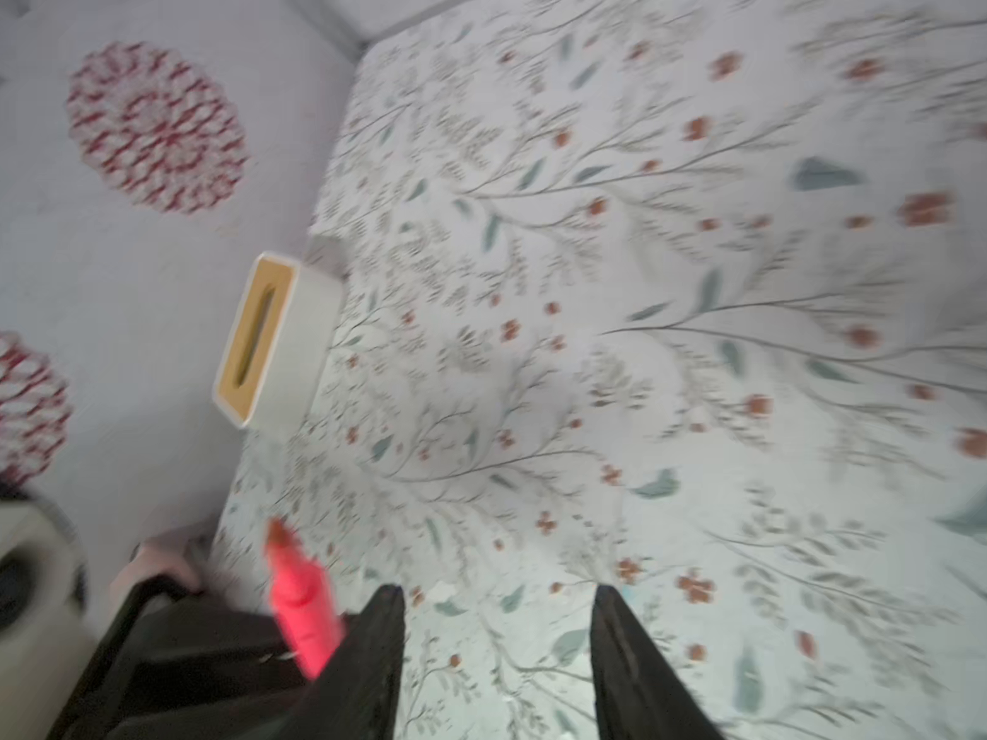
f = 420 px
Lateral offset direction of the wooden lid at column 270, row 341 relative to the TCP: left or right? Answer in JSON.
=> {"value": "left"}
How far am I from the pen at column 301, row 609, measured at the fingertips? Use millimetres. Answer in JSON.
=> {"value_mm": 62}
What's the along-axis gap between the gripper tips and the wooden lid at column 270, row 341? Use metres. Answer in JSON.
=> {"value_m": 0.359}
